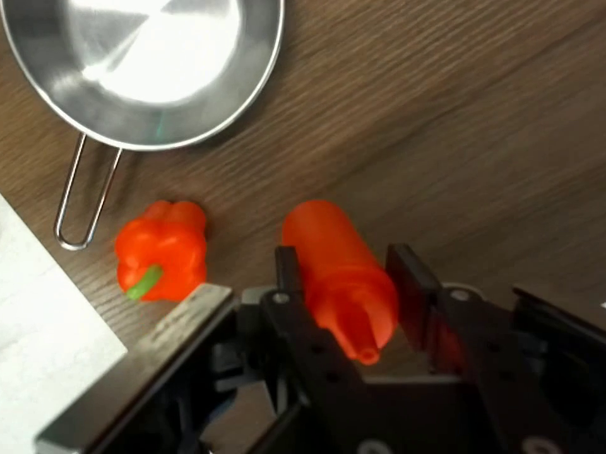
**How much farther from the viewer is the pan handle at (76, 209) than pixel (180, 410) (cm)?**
18.7 cm

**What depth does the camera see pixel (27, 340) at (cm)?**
111.0 cm

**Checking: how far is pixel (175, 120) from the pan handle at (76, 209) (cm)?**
8.9 cm

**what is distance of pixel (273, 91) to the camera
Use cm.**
25.8 cm

